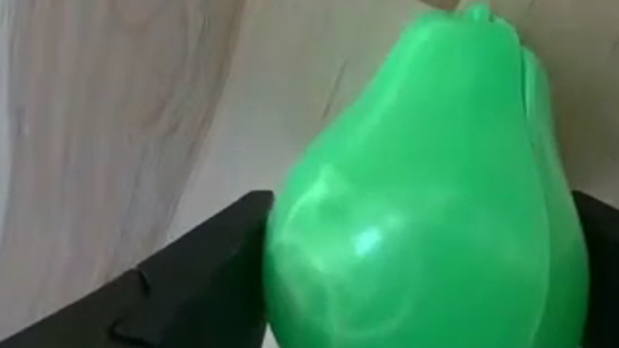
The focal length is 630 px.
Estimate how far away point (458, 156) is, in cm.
8.1
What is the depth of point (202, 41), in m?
0.114
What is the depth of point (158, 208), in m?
0.131
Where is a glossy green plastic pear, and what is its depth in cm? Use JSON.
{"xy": [427, 256], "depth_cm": 7.8}
